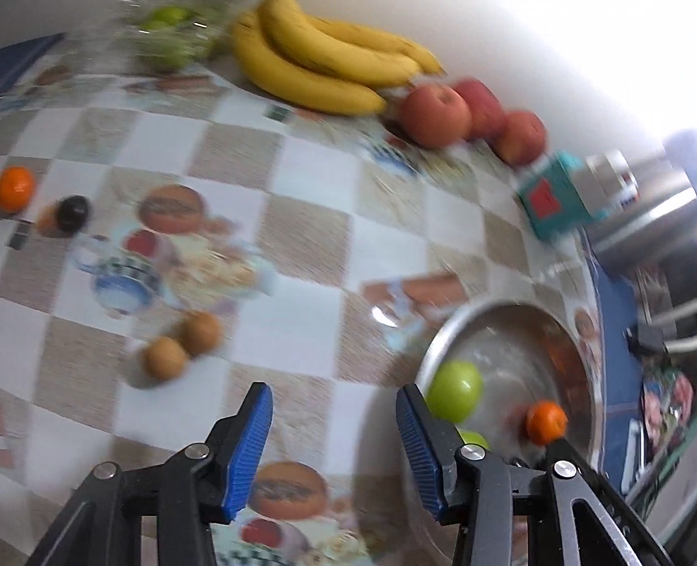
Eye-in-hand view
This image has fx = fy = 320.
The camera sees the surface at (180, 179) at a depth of 20.5 centimeters.
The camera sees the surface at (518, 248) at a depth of 30.6 centimeters.
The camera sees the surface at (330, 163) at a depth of 25.3 centimeters.
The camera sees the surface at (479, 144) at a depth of 35.7 centimeters.
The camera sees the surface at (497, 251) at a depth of 28.9 centimeters.
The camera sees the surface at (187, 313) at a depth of 17.9 centimeters.
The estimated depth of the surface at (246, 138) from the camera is 23.4 centimeters.
